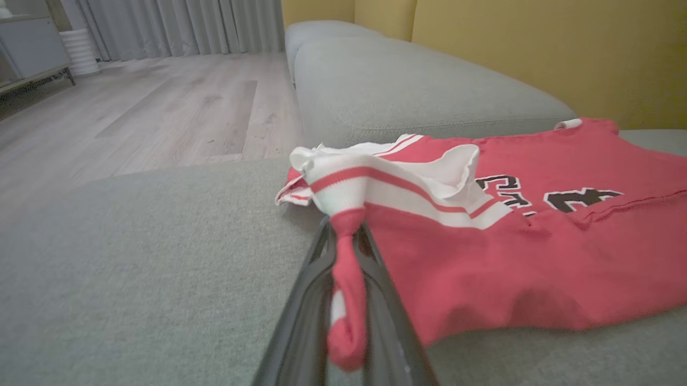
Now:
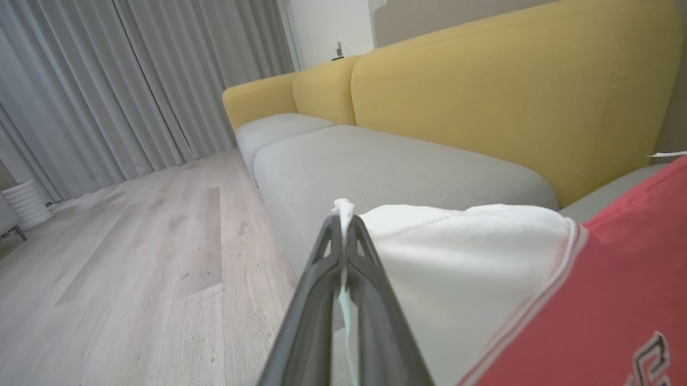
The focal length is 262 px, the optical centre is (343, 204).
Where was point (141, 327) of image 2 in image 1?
[165, 168]
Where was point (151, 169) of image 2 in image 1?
[197, 51]
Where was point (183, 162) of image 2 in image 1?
[229, 52]
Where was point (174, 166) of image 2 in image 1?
[219, 54]
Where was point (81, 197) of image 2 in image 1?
[128, 61]
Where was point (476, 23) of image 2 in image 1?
out of view
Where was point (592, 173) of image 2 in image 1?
[626, 122]
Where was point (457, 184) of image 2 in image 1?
[487, 91]
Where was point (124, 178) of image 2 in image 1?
[170, 53]
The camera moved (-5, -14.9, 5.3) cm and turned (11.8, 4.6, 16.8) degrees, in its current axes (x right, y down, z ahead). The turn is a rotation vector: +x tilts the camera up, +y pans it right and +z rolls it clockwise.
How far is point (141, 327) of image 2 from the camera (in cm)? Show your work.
In image 1: (165, 168)
Lens distortion: too large to triangulate
Depth by eye ≈ 85.3 cm
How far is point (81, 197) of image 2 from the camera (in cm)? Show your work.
In image 1: (128, 61)
Lens distortion: too large to triangulate
Depth by eye ≈ 255.7 cm
